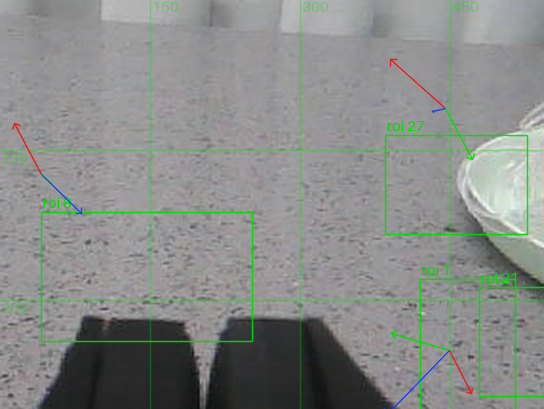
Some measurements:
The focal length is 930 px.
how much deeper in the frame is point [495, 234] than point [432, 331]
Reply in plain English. 5.1 cm, approximately.
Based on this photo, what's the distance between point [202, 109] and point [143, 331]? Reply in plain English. Somewhere around 40.8 cm.
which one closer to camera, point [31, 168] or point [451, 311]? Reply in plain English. The nearer one is point [451, 311].
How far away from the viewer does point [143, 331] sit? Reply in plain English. 11.0 cm from the camera.
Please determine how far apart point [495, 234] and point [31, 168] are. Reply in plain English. Approximately 20.2 cm.
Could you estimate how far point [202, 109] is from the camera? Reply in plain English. That's 51.2 cm.
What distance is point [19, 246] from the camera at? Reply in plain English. 34.5 cm, roughly.
